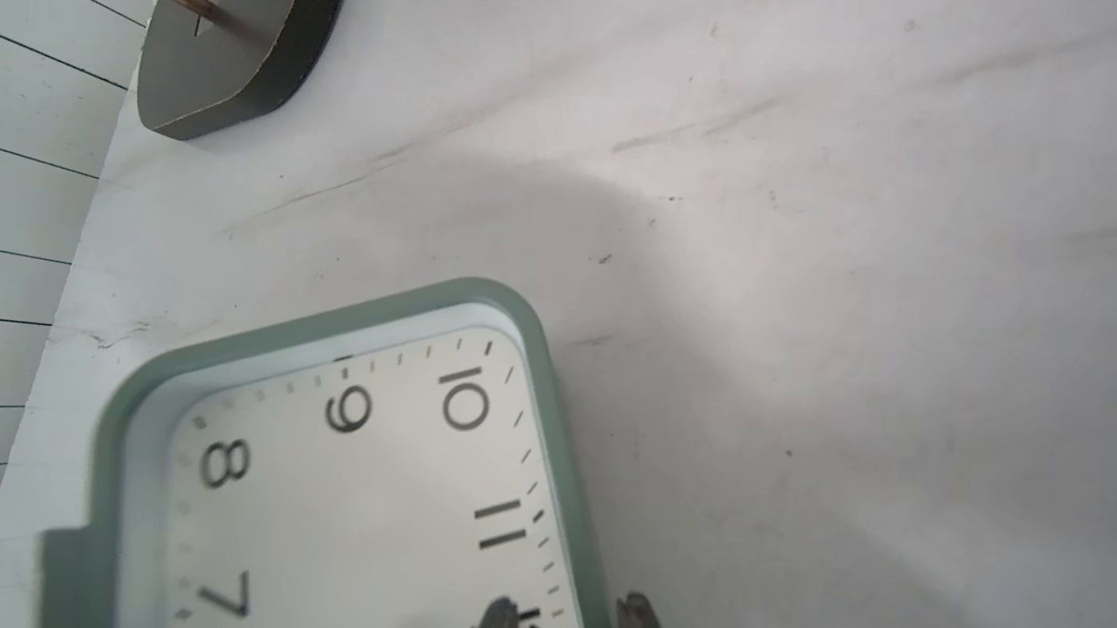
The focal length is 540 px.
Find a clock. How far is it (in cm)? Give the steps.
Pixel: (334, 482)
Endpoints: (46, 539), (590, 539)
Apparent size = 590 − 46 = 544 px
Real size ≈ 10.6 cm
Distance = focal length × real size ÷ apparent size = 540 × 10.6 ÷ 544 = 10.5 cm
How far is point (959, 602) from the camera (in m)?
0.098
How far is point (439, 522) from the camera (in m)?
0.113
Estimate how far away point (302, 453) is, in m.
0.119
